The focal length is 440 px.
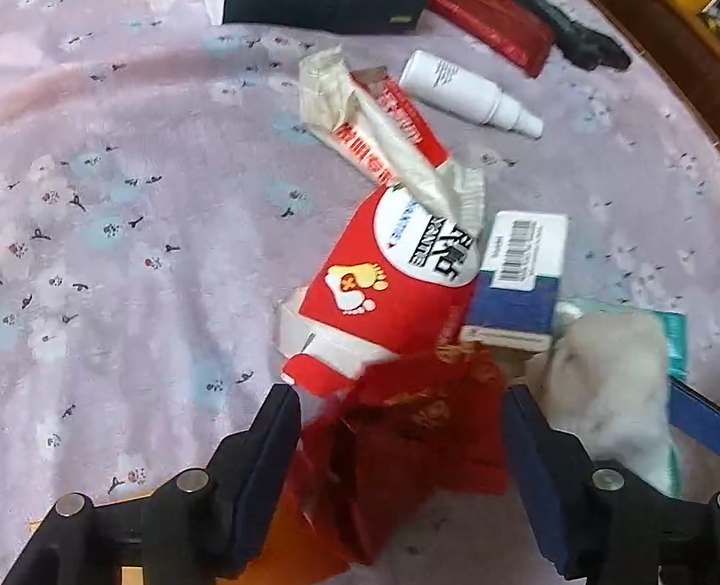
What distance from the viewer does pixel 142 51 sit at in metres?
0.196

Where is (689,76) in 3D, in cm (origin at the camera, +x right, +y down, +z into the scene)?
(52.0, -34.6, 49.3)

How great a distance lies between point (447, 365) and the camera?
13.2cm

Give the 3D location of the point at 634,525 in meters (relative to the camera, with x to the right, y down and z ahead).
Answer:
(0.046, 0.041, 0.057)

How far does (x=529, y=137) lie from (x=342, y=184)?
14.7cm

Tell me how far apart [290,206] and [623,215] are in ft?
0.766

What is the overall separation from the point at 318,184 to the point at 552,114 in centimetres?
20.8

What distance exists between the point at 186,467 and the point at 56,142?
173mm

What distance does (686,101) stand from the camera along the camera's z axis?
0.516 meters

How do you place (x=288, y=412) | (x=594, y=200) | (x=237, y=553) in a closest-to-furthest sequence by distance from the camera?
(x=237, y=553)
(x=288, y=412)
(x=594, y=200)

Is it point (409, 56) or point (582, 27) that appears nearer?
point (409, 56)

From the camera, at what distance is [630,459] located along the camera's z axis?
4.94 inches

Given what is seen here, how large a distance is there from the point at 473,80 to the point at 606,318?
0.177 metres

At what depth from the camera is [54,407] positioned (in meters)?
0.138

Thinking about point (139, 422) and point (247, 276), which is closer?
point (139, 422)

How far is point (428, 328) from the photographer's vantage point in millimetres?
165

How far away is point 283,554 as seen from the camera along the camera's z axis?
0.390ft

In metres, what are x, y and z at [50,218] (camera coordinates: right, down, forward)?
(-0.145, -0.033, 0.166)

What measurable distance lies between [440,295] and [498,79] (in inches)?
8.61

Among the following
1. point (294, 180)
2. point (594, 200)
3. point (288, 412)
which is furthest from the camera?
point (594, 200)

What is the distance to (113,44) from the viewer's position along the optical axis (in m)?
0.212

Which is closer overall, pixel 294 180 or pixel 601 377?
pixel 601 377

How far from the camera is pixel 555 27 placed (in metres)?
0.353
